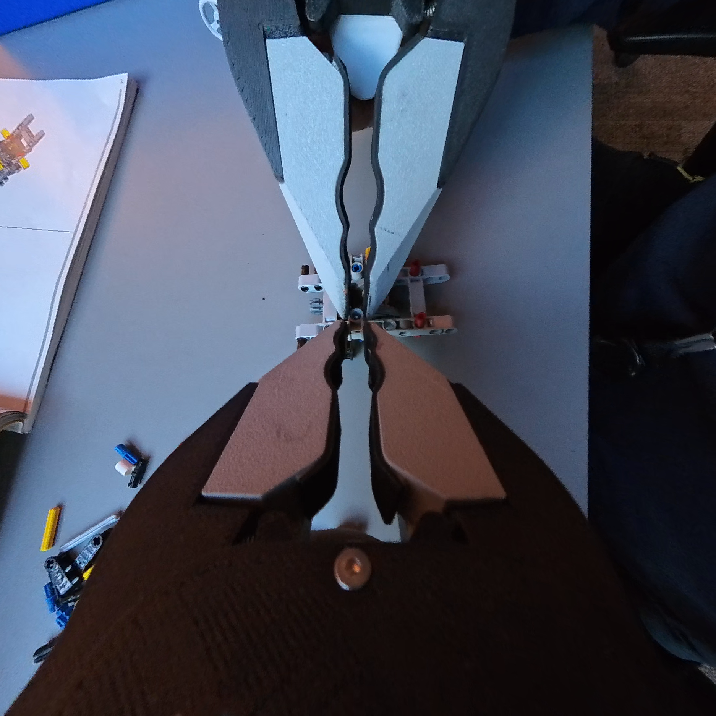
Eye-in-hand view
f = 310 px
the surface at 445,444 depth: 7.6 cm
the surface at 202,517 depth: 6.1 cm
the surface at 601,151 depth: 28.7 cm
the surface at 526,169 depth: 19.2 cm
